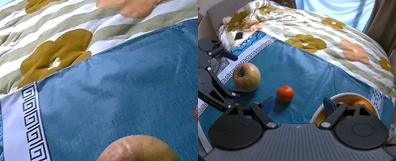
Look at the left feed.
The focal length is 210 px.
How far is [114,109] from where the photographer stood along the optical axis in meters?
0.234

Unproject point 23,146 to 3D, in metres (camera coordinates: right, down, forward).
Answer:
(-0.096, 0.077, 0.235)

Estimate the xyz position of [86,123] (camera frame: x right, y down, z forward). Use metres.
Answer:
(-0.014, 0.048, 0.232)

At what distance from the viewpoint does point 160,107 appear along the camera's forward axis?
8.68 inches

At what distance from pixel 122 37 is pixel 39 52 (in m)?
0.280

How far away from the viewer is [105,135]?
0.708ft

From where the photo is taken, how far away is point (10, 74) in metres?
0.674

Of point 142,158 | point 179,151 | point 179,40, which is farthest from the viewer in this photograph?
point 179,40

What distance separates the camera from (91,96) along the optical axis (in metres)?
0.256

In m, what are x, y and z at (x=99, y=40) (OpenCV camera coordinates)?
(-0.002, -0.125, 0.637)

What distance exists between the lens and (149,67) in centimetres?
26.2

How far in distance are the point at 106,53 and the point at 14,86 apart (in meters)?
0.445

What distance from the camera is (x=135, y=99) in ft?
0.774

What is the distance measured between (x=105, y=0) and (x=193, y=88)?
0.663m

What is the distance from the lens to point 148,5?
0.717 meters

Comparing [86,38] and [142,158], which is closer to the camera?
[142,158]

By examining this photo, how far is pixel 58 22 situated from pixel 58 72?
52.4 cm

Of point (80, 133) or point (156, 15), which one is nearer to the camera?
point (80, 133)

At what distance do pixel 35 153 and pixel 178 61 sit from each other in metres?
0.213

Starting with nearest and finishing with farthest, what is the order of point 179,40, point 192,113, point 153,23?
point 192,113
point 179,40
point 153,23

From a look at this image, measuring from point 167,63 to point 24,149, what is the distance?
21.1 centimetres

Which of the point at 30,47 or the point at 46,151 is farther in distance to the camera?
the point at 30,47

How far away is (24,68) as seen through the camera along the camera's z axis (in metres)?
0.666
